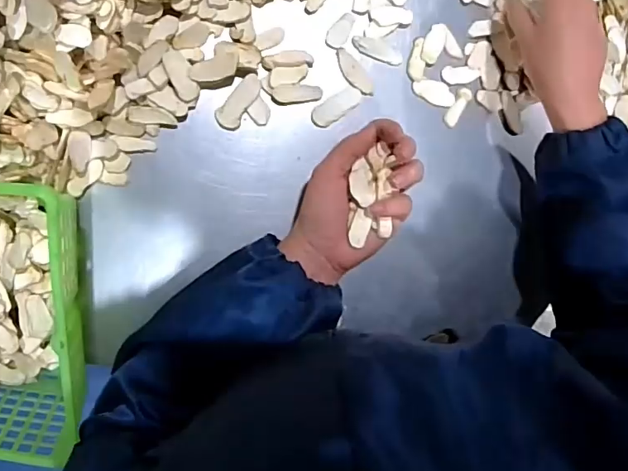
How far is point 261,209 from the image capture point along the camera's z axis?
1.367 ft

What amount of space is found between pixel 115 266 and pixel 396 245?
241 mm

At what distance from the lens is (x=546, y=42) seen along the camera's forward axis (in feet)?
1.141

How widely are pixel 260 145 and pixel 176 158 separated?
0.229ft

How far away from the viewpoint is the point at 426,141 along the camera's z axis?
1.437 feet

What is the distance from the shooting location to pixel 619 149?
1.103 feet

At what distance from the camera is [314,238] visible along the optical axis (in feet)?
1.271

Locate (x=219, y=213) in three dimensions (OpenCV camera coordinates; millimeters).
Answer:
(-77, -17, 413)

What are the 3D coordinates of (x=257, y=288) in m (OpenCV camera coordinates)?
(-0.041, 0.038, 0.368)

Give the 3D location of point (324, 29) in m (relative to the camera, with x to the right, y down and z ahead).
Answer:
(0.008, -0.174, 0.407)

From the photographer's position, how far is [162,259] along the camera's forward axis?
16.27 inches

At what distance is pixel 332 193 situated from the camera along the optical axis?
378 millimetres

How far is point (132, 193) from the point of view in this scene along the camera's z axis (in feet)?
1.321

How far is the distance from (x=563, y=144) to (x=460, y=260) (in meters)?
0.149

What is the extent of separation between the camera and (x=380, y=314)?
447 mm

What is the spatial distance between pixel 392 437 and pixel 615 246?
0.778 feet

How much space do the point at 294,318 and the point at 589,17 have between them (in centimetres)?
33.2

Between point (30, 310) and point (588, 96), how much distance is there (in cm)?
48.4
